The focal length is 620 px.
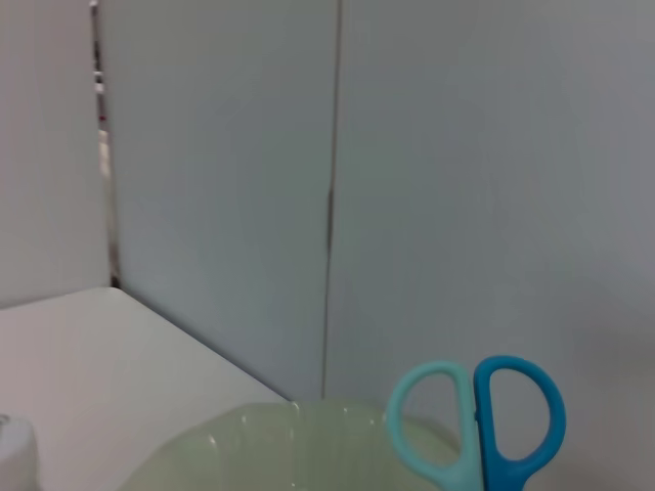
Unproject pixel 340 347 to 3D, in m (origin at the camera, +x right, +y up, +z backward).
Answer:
(0.004, -0.080, -0.491)

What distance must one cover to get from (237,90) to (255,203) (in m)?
0.096

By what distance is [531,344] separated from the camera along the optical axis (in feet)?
1.178

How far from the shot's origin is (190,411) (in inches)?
21.28

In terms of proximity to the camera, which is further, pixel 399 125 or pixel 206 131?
pixel 206 131

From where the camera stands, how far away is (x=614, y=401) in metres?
0.329

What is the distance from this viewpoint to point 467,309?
389 millimetres

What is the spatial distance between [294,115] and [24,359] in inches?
14.70

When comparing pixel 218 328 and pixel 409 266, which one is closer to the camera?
pixel 409 266

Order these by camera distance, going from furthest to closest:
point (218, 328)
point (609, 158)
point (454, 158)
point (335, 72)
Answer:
point (218, 328), point (335, 72), point (454, 158), point (609, 158)

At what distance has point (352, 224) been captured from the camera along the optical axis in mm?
452

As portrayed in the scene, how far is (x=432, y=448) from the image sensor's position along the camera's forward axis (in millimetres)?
411

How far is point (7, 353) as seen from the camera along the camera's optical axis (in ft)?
2.054

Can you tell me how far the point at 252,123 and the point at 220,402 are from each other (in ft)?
0.812

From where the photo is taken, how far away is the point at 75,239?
767mm

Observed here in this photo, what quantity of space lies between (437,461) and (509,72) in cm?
24.5

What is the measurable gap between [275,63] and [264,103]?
3.5 centimetres

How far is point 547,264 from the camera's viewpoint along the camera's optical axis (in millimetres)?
342

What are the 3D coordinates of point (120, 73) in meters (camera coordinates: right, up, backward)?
(-0.237, 0.193, -0.692)

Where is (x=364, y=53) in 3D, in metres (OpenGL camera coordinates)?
(0.020, 0.128, -0.412)

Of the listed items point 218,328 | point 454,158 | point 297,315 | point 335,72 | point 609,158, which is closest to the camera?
point 609,158

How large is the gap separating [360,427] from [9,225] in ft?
1.636

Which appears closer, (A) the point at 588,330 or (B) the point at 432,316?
(A) the point at 588,330
